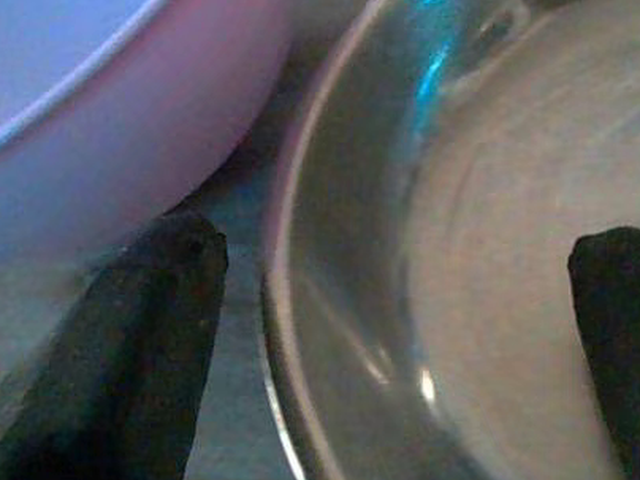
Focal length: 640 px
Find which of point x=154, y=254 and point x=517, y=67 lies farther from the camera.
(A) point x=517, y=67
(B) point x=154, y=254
A
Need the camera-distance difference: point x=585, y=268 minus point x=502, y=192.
-22 mm.
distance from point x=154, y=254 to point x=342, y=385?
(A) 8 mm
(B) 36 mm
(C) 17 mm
B
